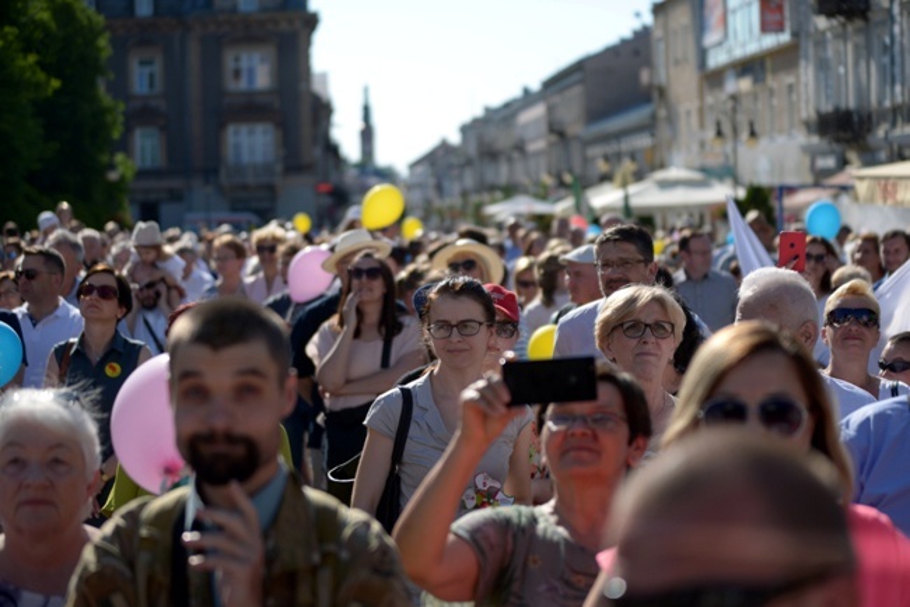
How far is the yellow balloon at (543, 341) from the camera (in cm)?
952.3
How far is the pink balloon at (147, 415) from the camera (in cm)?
443.8
